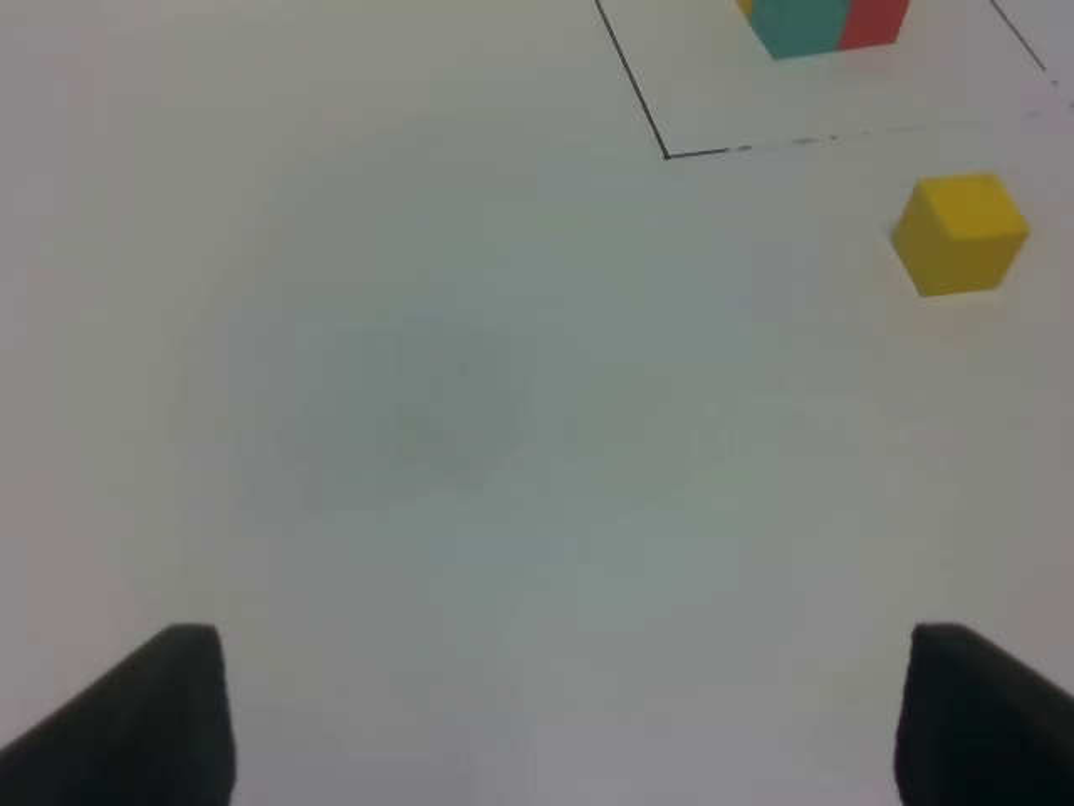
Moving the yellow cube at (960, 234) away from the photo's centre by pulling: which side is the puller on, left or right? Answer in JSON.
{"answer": "right"}
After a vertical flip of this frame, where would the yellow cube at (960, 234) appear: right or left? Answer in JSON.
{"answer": "right"}
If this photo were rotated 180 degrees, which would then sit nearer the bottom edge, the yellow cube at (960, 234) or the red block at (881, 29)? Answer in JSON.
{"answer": "the red block"}
